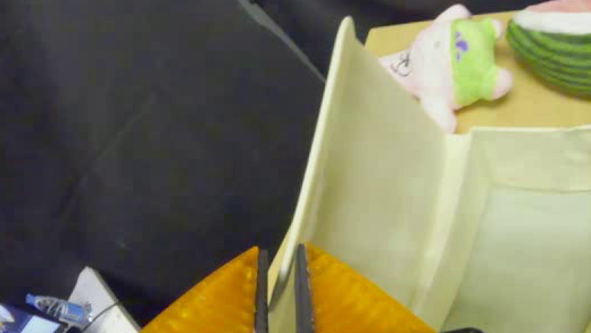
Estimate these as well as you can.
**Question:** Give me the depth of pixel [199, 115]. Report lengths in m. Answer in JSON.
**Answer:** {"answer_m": 0.861}

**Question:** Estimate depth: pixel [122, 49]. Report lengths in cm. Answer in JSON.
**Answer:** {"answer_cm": 70.6}

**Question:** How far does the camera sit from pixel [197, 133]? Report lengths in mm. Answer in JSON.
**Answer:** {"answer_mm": 880}

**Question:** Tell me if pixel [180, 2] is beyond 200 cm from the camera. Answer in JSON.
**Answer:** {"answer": false}

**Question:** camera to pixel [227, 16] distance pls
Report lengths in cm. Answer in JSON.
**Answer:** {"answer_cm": 78.9}

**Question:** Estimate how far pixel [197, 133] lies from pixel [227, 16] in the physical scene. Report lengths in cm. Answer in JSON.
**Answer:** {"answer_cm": 33.8}

